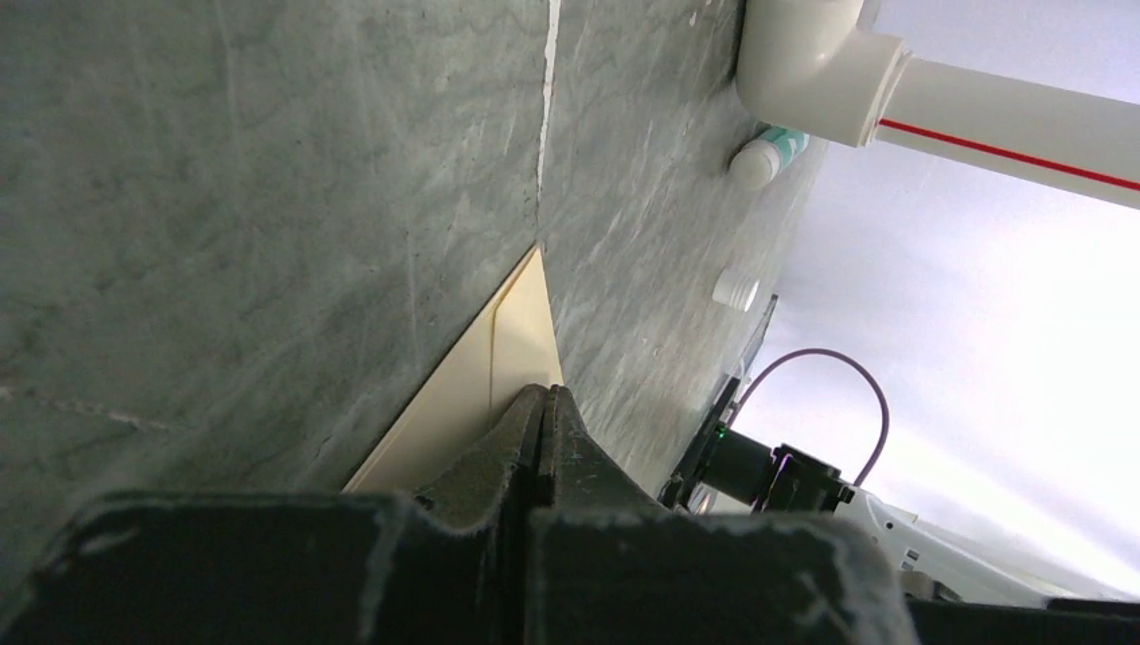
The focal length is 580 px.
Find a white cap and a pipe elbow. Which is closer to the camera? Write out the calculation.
White cap: pixel (753, 167), depth ≈ 23.8 cm
Pipe elbow: pixel (818, 67), depth ≈ 17.6 cm
Comparison: 17.6 < 23.8
Closer to the camera: pipe elbow
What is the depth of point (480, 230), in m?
0.102
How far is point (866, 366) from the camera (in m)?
0.770
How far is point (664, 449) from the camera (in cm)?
41.0
